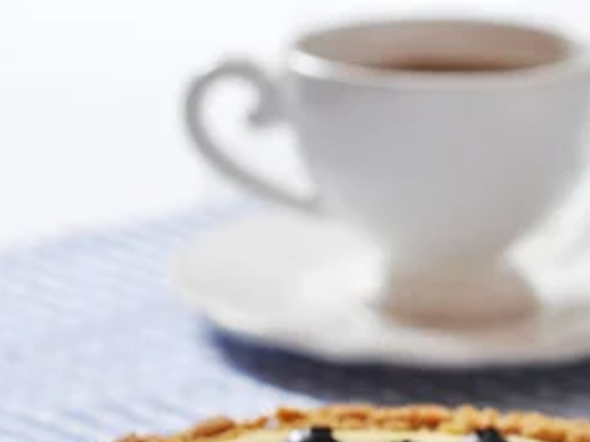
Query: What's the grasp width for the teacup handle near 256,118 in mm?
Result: roughly 27 millimetres
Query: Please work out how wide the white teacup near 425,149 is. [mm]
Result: roughly 83 millimetres
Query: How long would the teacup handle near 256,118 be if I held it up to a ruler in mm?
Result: roughly 47 millimetres
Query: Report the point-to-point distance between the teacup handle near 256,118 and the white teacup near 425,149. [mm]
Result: roughly 56 millimetres
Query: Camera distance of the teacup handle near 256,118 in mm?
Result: roughly 1044 millimetres
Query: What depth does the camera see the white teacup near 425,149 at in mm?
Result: roughly 1020 millimetres
